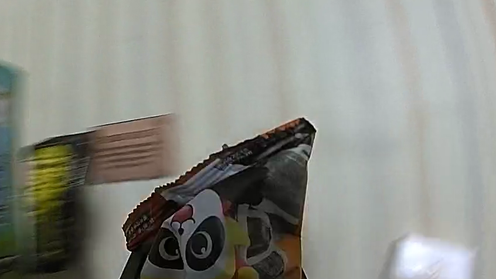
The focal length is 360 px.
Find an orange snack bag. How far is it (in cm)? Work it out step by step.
Position in the image: (220, 275)
Edges: (148, 255), (301, 261)
Apparent span = sqrt((301 - 148)**2 + (261 - 255)**2) = 153 px
True span ~ 4.2 cm
Distance from the camera = focal length * true span / apparent span = 360 * 4.2 / 153 = 9.9 cm
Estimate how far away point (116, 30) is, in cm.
29.3
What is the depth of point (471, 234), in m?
0.203
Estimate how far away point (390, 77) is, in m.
0.224
